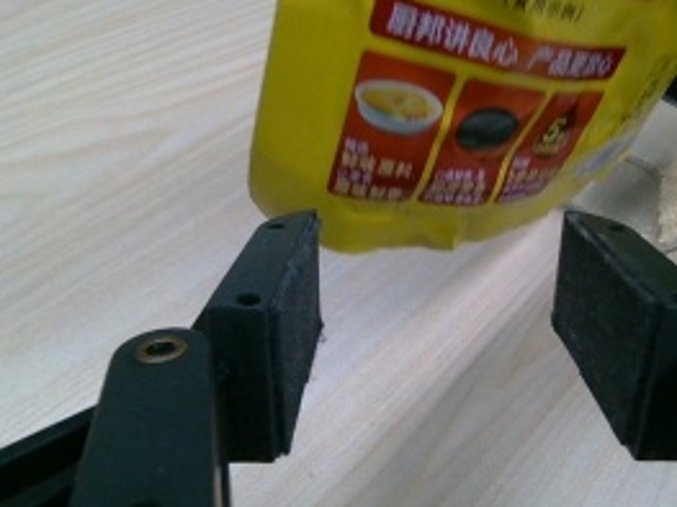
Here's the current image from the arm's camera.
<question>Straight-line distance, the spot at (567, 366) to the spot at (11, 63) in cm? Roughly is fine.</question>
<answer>27 centimeters</answer>
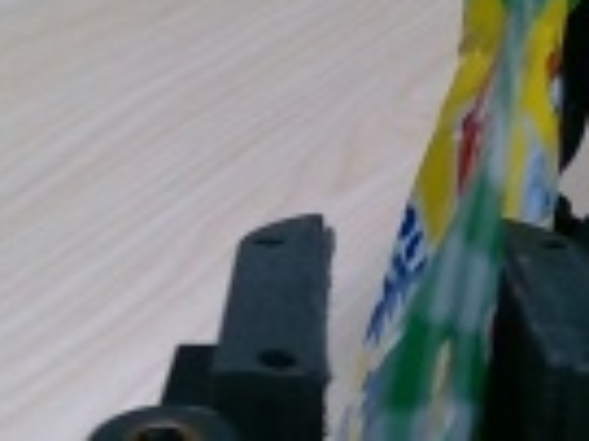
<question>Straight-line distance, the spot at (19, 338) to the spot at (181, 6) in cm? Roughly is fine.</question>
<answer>27 centimeters</answer>
